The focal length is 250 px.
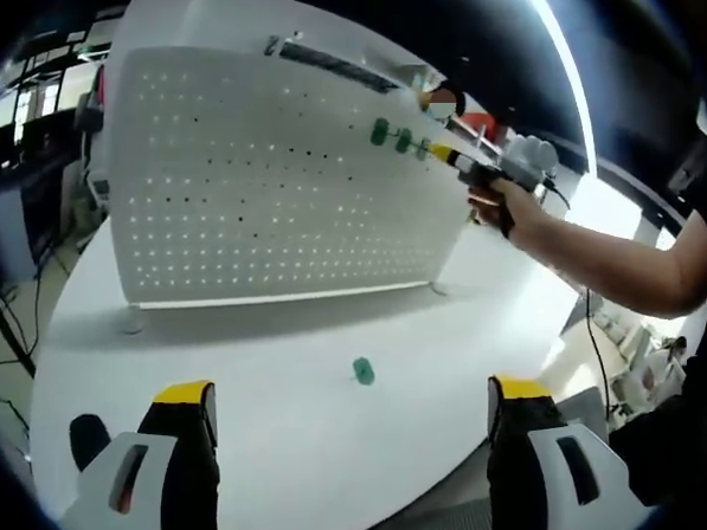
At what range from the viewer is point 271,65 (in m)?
0.22

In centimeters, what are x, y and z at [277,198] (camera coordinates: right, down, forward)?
(-10.4, -9.2, 32.7)

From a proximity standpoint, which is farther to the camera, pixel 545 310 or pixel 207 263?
pixel 545 310

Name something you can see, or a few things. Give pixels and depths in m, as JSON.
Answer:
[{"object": "round white table", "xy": [323, 451], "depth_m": 0.228}, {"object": "white perforated metal mounting plate", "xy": [275, 179], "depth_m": 0.309}]

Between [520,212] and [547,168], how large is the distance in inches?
2.80

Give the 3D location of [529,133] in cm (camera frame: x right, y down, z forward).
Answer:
(342.6, -255.2, 347.6)

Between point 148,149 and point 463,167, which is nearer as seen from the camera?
point 148,149

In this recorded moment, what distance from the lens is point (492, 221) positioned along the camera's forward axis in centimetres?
33.5

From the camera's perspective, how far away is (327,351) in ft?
1.21

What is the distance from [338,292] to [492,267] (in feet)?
2.65

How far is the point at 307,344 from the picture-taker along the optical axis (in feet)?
1.20

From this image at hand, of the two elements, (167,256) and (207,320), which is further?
(207,320)

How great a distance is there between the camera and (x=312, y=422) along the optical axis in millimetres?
257

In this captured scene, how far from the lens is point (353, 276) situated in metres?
0.49

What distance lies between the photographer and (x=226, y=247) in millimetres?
326

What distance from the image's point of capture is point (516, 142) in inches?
9.89

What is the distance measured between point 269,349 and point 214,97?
34.1cm

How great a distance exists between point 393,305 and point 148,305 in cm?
47.0
